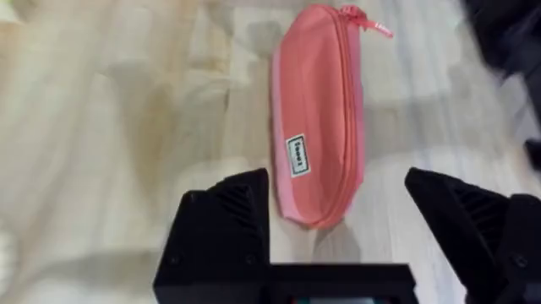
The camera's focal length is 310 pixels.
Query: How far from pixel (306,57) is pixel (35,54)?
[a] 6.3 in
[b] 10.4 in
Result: [b] 10.4 in
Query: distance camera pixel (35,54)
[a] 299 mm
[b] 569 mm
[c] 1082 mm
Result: [a] 299 mm
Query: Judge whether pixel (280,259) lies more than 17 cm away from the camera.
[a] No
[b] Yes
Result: [b] Yes
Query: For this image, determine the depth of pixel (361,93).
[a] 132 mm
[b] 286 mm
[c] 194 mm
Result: [b] 286 mm
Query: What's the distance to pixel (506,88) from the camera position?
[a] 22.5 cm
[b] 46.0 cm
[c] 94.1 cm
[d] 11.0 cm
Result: [b] 46.0 cm
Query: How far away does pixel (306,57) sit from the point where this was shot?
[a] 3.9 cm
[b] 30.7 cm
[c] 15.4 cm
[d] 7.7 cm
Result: [b] 30.7 cm
